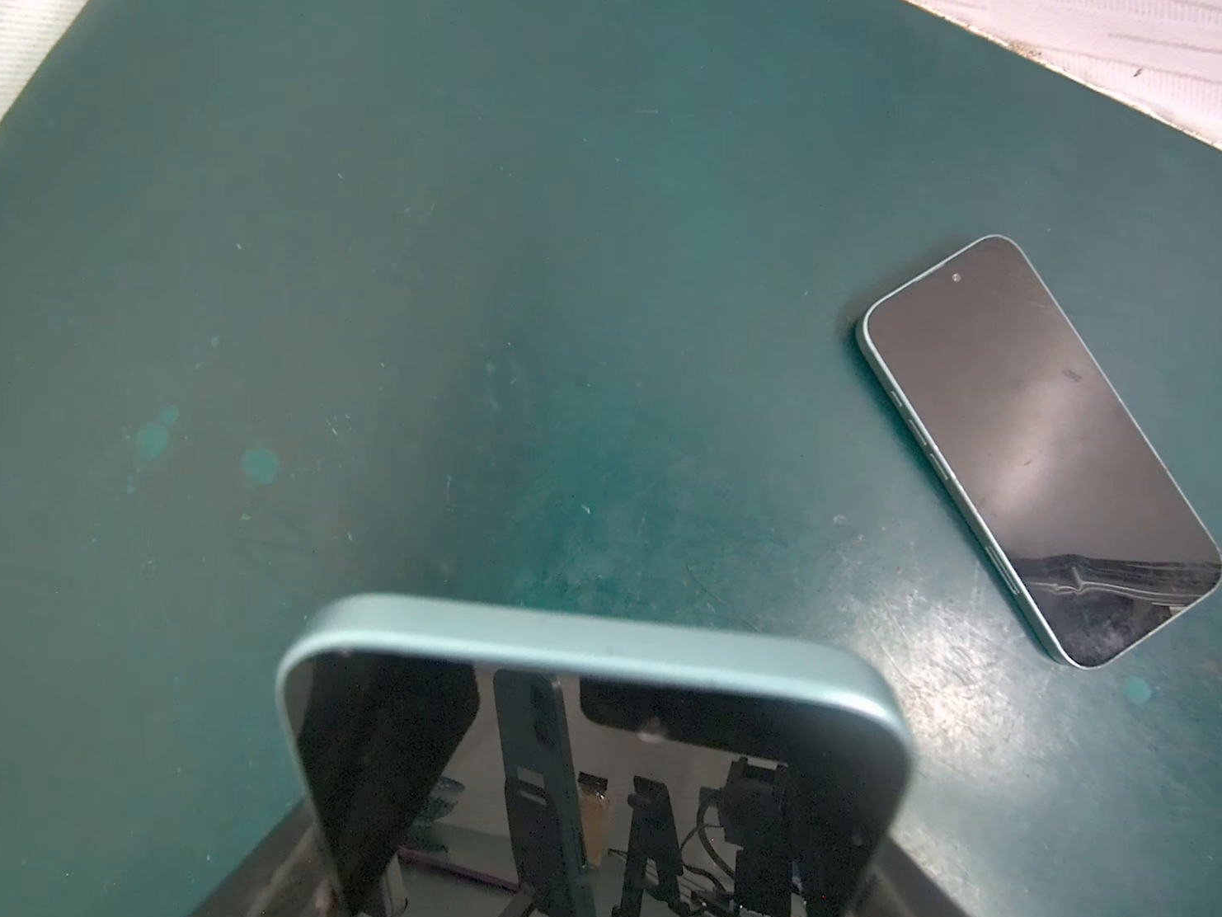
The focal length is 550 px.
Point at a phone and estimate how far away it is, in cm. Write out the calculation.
Pixel: (1090, 529)
Edges: (957, 503), (1121, 401)
Size in the image = √((1121 − 957)² + (503 − 401)²) = 193 px
Physical size ≈ 7.7 cm
Distance = focal length × physical size ÷ size in the image = 550 × 7.7 ÷ 193 = 21.9 cm
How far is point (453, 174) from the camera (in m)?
0.236
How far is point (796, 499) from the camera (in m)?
0.215
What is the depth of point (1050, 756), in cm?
20.1
